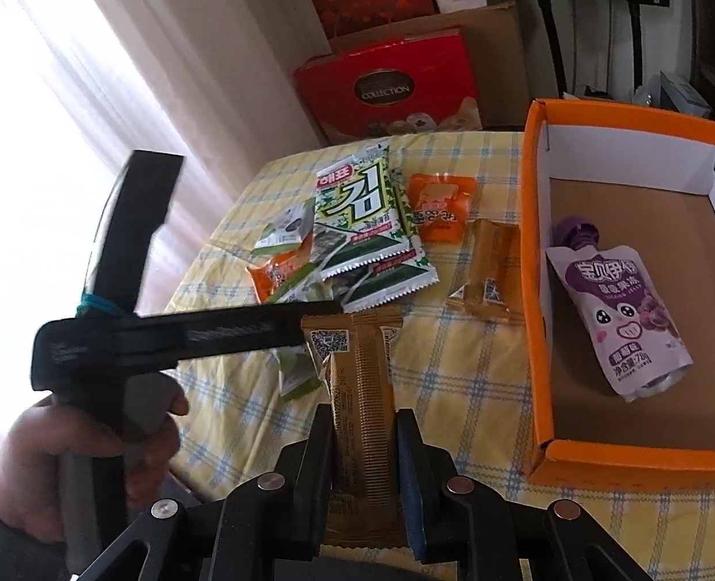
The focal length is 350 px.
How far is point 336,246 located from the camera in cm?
26.0

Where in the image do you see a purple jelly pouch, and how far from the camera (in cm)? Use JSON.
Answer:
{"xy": [621, 310], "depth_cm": 14.5}

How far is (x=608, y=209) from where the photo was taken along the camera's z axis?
0.219 meters

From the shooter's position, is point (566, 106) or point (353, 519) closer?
point (353, 519)

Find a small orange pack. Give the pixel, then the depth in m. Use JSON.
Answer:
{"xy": [439, 208], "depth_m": 0.270}

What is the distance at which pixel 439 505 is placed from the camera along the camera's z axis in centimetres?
6.9

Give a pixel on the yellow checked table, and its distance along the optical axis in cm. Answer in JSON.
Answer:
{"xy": [463, 396], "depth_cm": 18.3}

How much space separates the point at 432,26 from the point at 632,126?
485 mm

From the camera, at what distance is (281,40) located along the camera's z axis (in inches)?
21.79

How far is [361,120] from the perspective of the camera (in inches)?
25.62

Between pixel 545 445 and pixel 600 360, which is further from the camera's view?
pixel 600 360

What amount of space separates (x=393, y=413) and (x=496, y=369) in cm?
10.4

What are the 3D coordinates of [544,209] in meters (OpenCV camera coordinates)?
(0.115, -0.053, 0.193)

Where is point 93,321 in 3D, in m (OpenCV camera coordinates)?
(-0.098, 0.009, 0.103)

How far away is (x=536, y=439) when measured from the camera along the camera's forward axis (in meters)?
0.096

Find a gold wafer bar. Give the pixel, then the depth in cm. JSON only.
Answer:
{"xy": [358, 379], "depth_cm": 11.3}

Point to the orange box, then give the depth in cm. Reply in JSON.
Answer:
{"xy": [535, 299], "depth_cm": 12.6}

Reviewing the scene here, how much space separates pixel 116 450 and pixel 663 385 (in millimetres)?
264

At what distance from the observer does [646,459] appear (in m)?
0.072

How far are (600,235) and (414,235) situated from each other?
139mm

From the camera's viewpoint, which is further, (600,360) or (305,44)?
(305,44)

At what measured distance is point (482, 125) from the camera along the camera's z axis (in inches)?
22.72
